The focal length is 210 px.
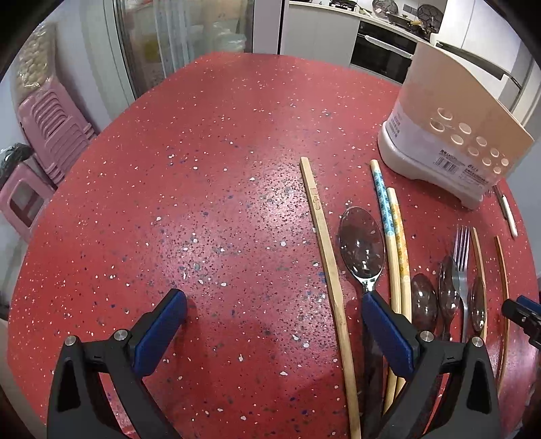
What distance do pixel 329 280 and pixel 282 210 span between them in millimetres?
59

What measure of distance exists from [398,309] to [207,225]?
0.142m

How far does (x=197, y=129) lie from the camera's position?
0.642 ft

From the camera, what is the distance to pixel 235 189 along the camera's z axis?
15.6 cm

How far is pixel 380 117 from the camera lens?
0.784 ft

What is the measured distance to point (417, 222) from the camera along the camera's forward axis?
15.3 centimetres

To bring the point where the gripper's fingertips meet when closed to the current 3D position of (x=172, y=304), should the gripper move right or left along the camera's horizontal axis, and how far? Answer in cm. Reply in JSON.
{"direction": "left", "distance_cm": 5.1}

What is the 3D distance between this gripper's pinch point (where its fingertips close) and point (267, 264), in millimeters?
14

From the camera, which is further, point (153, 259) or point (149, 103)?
point (149, 103)

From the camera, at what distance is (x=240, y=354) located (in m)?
0.103

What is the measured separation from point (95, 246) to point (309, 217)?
0.176 meters

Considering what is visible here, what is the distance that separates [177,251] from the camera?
0.130 metres

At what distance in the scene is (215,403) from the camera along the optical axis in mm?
86

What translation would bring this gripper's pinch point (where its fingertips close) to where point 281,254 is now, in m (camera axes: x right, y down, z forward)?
(0.006, -0.019, 0.003)

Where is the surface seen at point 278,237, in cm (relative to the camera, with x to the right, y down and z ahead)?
(0.4, 0.5, 13.9)

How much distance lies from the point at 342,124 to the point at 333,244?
0.527 ft

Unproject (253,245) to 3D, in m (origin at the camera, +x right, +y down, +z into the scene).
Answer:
(-0.013, 0.010, 0.136)

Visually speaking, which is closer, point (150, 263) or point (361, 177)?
point (150, 263)

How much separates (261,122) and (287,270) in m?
0.161

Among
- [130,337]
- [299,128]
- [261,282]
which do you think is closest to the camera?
[130,337]

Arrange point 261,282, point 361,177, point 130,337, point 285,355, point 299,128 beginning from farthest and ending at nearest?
point 299,128 > point 361,177 > point 261,282 > point 285,355 > point 130,337

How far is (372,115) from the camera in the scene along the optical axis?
23.7 cm

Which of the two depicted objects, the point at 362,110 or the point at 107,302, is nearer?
the point at 107,302

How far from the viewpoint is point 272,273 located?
0.127 m

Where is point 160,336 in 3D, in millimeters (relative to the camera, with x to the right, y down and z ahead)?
(-50, 47, 75)

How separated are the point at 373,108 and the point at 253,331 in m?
0.324

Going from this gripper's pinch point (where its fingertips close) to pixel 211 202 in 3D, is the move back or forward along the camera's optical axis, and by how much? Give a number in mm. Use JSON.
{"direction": "forward", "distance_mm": 19}
